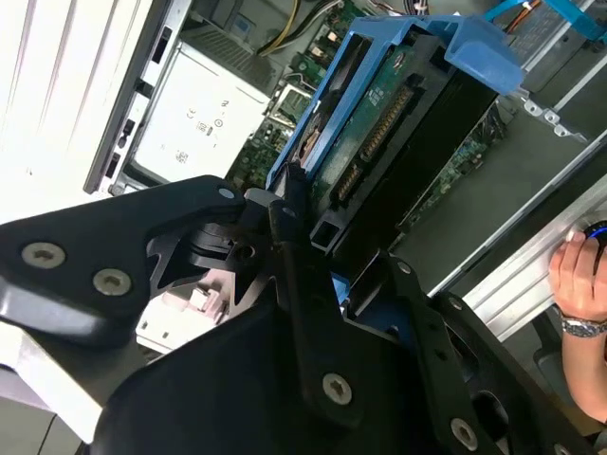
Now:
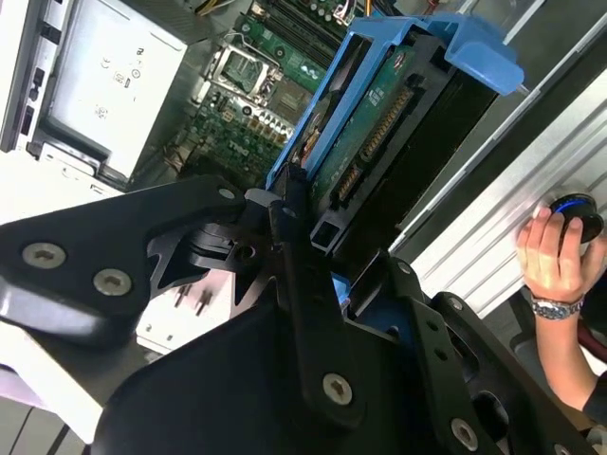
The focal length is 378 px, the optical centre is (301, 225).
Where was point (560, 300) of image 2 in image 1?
[590, 320]
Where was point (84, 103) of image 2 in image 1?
[166, 149]
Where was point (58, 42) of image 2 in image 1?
[150, 96]
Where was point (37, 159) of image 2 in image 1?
hidden
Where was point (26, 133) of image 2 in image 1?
[110, 176]
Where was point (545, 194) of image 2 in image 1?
[579, 219]
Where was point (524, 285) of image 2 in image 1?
[554, 304]
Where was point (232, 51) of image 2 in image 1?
[291, 89]
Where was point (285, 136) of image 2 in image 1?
hidden
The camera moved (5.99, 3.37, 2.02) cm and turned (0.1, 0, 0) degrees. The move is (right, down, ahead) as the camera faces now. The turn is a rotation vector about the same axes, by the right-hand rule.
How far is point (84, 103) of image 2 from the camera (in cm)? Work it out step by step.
In image 1: (166, 149)
Lens distortion: small
Corrected for the turn = (166, 149) rotated by (-0.1, 0, 0) degrees = (166, 150)
Disparity in x = 166 - 84 = 82 px
Pixels from centre = 166 - 301 = -135 px
Depth = (focal length * move right - pixels from centre * move ahead) / disparity = (378 * 5.99 - (-135) * 2.02) / 82 = (2264.22 - (-272.7)) / 82 = 2536.92 / 82 = 30.9 cm
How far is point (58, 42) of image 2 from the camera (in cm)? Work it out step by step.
In image 1: (150, 96)
Lens distortion: small
Corrected for the turn = (150, 96) rotated by (-0.1, 0, 0) degrees = (150, 97)
Disparity in x = 150 - 58 = 92 px
Pixels from centre = 150 - 301 = -151 px
Depth = (focal length * move right - pixels from centre * move ahead) / disparity = (378 * 5.99 - (-151) * 2.02) / 92 = (2264.22 - (-305.02)) / 92 = 2569.24 / 92 = 27.9 cm
